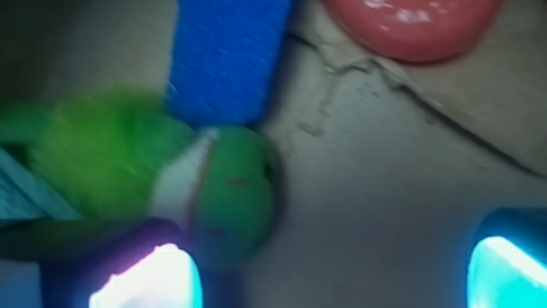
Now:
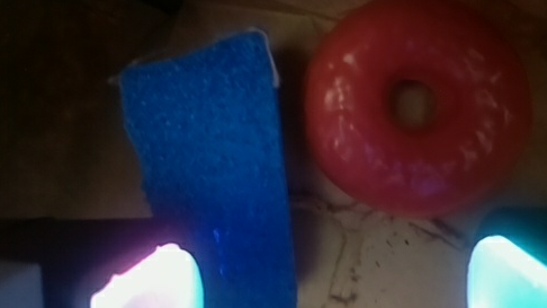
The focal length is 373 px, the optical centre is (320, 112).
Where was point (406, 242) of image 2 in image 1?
[375, 93]
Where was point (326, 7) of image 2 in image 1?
out of view
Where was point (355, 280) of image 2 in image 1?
[323, 116]
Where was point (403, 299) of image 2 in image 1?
[361, 141]
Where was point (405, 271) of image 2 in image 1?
[369, 117]
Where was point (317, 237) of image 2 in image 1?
[299, 72]
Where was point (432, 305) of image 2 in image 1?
[385, 150]
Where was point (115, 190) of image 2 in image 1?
out of view
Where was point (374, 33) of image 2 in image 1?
out of view
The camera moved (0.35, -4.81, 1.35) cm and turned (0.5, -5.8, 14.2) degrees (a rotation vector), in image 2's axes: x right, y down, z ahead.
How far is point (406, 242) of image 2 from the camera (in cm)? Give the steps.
In image 1: (375, 93)
Lens distortion: small
With the camera's turn undone = (375, 93) rotated by (-0.5, 5.8, -14.2) degrees = (408, 78)
Shift in y = 78 − 242 = -164 px
Pixels from centre = 78 − 112 = -34 px
Depth = (focal length × move down − pixels from centre × move ahead) ÷ shift = (373 × (-4.81) − (-34) × 1.35) ÷ (-164) = (-1794.13 − (-45.9)) ÷ (-164) = -1748.23 ÷ (-164) = 10.7 cm
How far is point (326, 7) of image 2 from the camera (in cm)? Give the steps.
In image 1: out of view, so can't triangulate
Depth by eye ≈ 10.4 cm
